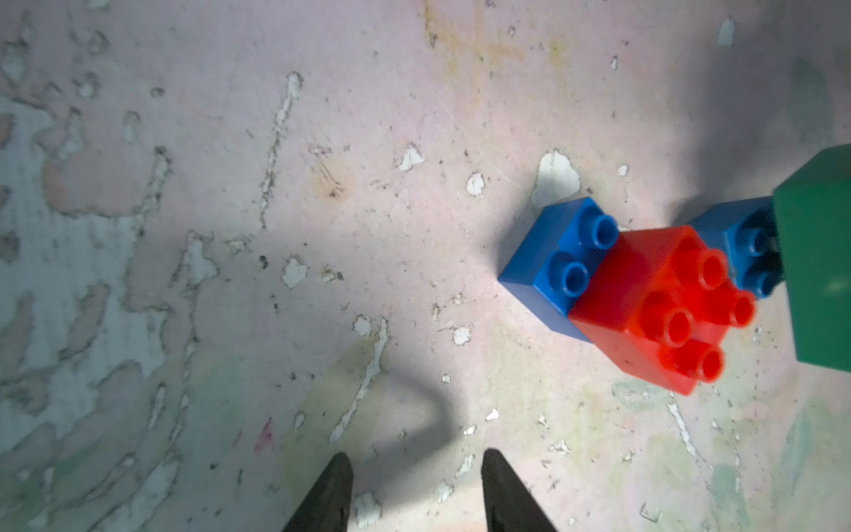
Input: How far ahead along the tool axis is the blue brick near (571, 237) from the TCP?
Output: 0.022 m forward.
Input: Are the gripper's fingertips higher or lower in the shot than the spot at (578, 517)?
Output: Higher.
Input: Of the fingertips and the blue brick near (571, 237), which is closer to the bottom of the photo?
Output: The fingertips.
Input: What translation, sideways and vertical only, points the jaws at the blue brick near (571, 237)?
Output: 0.046 m to the right and 0.060 m up.
